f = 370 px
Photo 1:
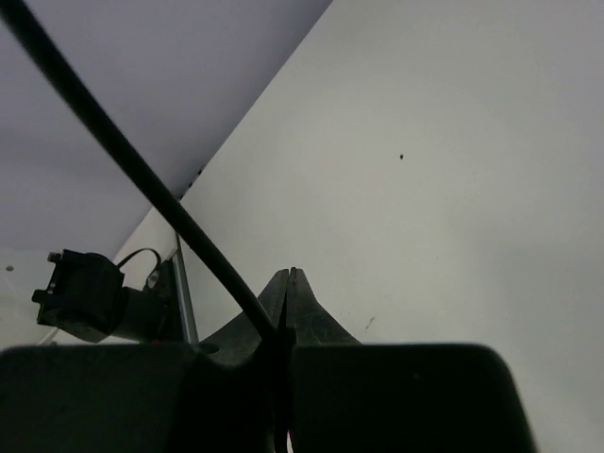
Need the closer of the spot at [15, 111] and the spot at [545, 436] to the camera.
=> the spot at [545, 436]
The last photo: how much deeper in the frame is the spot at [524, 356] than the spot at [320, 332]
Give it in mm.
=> 112 mm
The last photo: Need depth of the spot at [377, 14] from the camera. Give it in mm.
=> 437 mm
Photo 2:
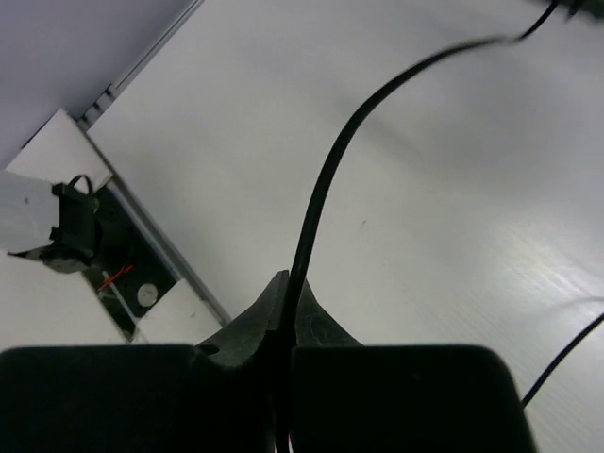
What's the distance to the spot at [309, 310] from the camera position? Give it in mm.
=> 100 mm
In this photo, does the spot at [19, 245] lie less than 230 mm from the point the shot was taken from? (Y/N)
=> N
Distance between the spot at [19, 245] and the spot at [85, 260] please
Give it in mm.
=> 78 mm
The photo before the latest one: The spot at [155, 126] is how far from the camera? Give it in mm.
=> 636 mm
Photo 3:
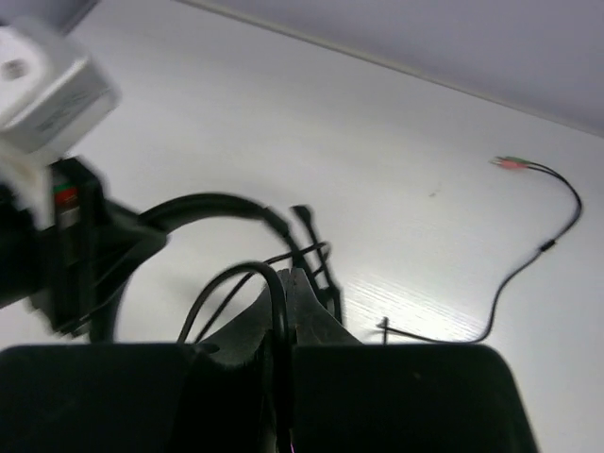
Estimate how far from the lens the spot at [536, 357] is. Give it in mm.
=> 422 mm
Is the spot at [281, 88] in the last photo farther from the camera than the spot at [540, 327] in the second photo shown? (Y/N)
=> Y
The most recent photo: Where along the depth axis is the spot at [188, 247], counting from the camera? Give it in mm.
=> 475 mm
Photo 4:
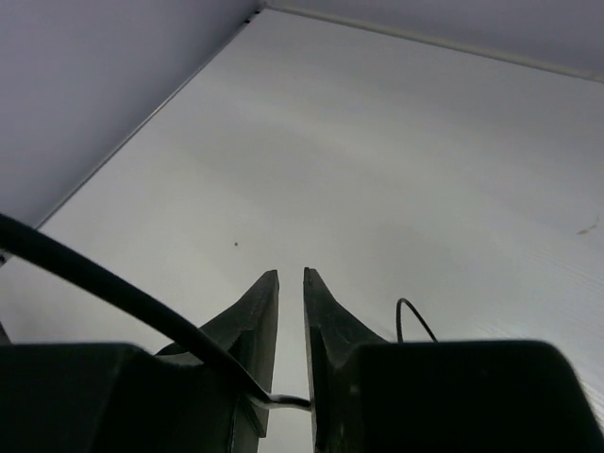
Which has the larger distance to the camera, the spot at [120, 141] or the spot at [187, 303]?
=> the spot at [120, 141]
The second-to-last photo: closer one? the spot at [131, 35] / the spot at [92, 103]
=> the spot at [92, 103]
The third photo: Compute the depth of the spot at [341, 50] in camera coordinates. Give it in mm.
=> 601 mm
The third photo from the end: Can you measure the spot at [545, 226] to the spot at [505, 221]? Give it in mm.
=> 36 mm
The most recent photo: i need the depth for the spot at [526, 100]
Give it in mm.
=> 437 mm
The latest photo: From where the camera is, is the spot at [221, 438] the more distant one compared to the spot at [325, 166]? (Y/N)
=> N
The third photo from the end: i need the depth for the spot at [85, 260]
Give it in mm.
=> 425 mm
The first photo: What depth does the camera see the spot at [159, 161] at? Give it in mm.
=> 674 mm
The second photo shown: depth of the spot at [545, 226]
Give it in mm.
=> 357 mm
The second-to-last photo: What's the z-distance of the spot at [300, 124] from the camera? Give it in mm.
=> 546 mm
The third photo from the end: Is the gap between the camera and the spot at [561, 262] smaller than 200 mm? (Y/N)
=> N
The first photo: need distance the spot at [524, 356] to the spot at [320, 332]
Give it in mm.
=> 166 mm
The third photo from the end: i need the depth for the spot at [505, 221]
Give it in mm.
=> 369 mm
